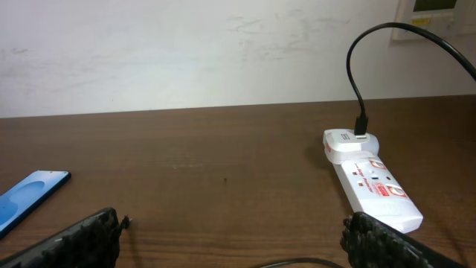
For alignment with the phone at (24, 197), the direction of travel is left.
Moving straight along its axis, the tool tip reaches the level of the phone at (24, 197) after 212 millimetres.
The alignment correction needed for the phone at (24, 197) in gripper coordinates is 319 millimetres left and 165 millimetres down.
